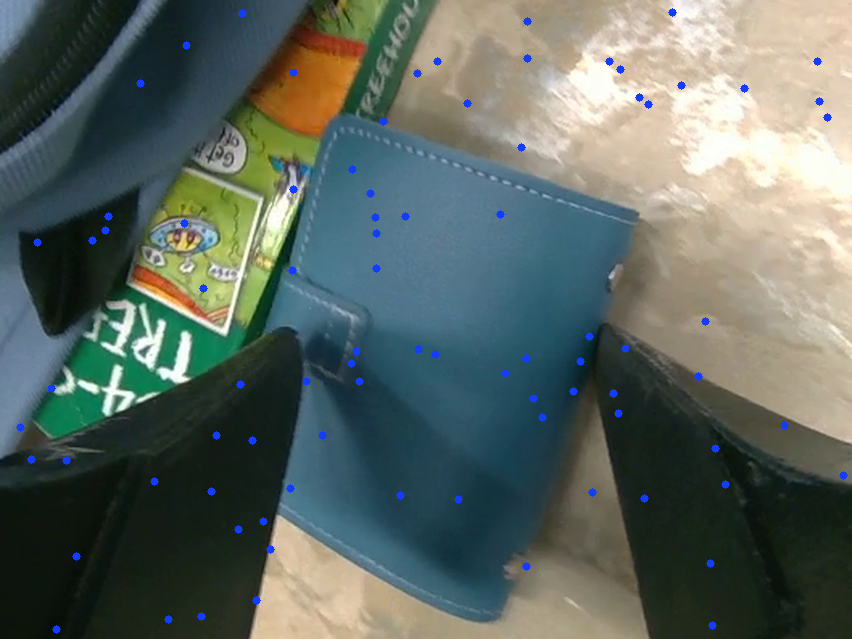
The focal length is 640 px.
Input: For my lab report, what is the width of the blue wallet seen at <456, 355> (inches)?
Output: 2.9 inches.
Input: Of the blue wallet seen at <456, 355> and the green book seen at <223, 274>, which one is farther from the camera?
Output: The green book.
